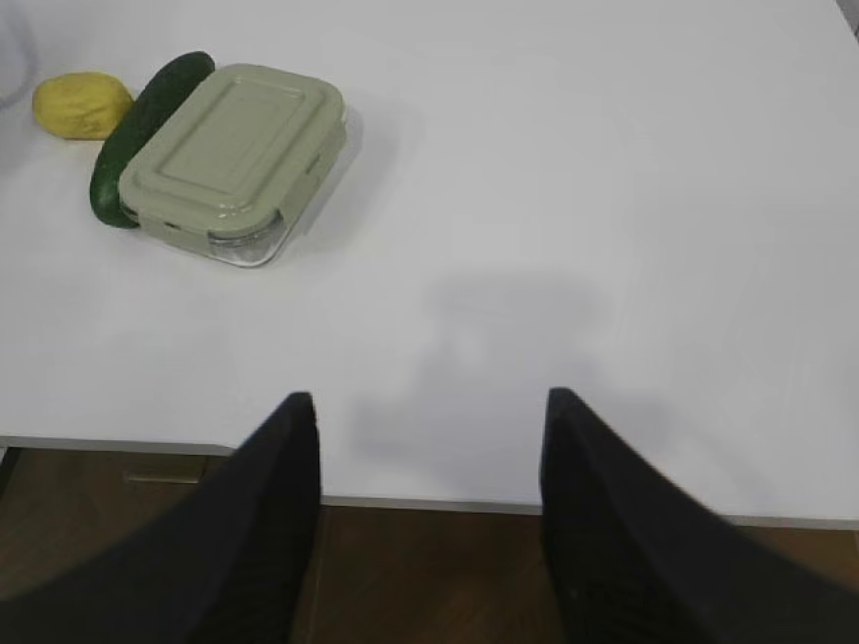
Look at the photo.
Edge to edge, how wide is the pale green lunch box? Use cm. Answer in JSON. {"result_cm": 9.5}
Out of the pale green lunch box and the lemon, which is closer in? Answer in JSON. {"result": "pale green lunch box"}
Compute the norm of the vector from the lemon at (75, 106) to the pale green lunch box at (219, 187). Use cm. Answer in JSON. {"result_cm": 17.9}
